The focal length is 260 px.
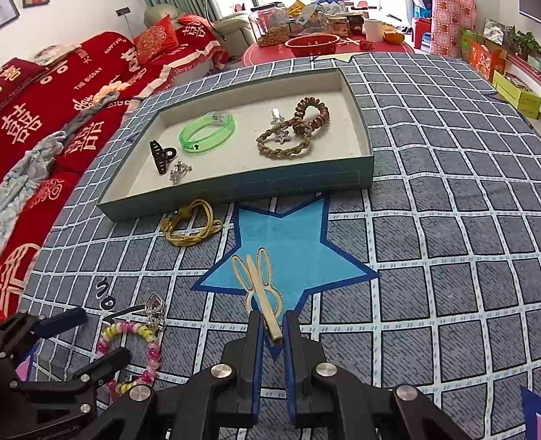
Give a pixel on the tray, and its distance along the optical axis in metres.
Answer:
(234,187), 0.225 metres

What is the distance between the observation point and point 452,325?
0.13 m

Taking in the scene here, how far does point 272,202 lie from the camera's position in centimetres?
23.1

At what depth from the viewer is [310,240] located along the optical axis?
7.74 inches

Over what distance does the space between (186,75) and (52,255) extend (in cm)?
169.0

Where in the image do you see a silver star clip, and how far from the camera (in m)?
(282, 137), 0.278 m

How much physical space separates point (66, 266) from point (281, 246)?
29.1cm

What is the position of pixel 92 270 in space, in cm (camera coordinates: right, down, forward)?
(-20.3, 5.0, 24.6)

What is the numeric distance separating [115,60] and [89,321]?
7.320 ft

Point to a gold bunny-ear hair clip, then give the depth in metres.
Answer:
[256,283], 0.134 metres

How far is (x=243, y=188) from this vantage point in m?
0.23

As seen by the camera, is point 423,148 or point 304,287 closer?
point 304,287

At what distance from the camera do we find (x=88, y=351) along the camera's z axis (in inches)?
7.16

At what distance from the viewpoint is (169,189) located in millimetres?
231

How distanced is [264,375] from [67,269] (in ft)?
0.95

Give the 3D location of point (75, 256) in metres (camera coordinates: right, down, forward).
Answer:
(-0.254, 0.038, 0.274)

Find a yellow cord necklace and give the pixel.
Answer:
(189, 222)

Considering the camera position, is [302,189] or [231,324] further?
[302,189]

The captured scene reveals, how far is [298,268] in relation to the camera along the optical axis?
185 mm

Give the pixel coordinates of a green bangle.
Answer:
(206,131)

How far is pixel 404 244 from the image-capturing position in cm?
17.4

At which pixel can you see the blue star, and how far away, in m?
(299, 239), 0.199 m

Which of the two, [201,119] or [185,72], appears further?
[185,72]
